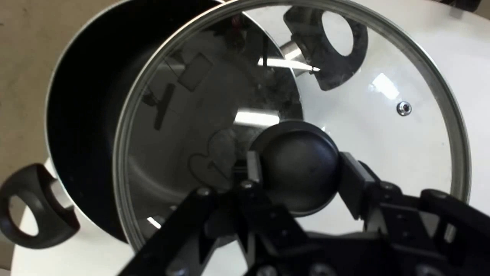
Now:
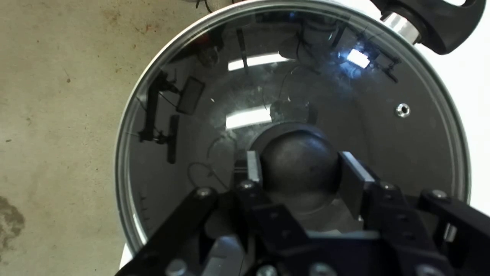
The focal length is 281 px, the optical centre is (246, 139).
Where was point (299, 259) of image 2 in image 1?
on the gripper
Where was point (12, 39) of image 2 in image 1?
out of view
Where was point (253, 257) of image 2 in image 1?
on the gripper
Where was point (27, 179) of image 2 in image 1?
[10, 66]
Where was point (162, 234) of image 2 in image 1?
on the gripper
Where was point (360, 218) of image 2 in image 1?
on the gripper
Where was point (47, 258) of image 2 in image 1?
[12, 143]
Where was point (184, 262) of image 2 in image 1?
on the gripper
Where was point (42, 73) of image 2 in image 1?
out of view
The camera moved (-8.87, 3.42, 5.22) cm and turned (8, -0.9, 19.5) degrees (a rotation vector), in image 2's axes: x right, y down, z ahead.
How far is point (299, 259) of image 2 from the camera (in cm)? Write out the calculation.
Match in image 1: it moves with the camera, so can't triangulate
Depth ≈ 7.7 cm
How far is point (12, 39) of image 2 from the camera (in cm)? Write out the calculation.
Match in image 1: out of view, so can't triangulate
Depth ≈ 107.9 cm
